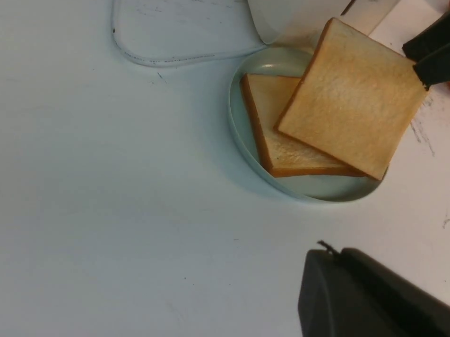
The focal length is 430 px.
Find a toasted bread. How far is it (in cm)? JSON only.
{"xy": [359, 95], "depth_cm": 41.1}
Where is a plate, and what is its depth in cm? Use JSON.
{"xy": [275, 61], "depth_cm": 47.5}
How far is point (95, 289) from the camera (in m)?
0.320
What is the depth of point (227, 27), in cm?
50.0
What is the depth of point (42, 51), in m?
0.405
